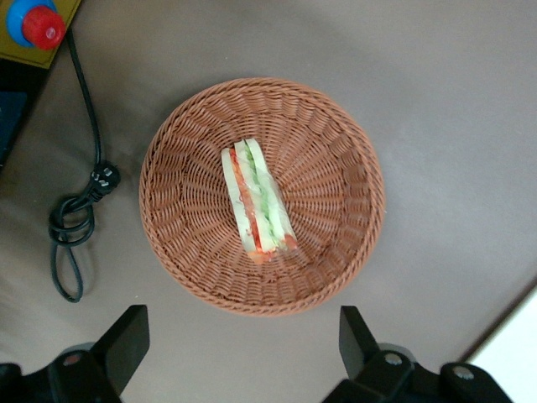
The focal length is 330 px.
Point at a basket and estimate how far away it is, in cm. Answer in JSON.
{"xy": [190, 251], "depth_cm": 43.8}
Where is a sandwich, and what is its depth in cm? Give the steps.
Pixel: (255, 201)
Edge pixels: (232, 207), (278, 191)
Span in the image = sqrt((278 - 232)^2 + (207 - 191)^2) = 49 px
Real span ≈ 5.3 cm
Depth = focal length * real span / span in the image = 330 * 5.3 / 49 = 35.7 cm
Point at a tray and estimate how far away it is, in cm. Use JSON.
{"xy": [513, 353], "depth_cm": 47.1}
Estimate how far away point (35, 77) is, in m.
0.40
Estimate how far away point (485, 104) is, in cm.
39.7
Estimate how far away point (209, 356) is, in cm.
51.1
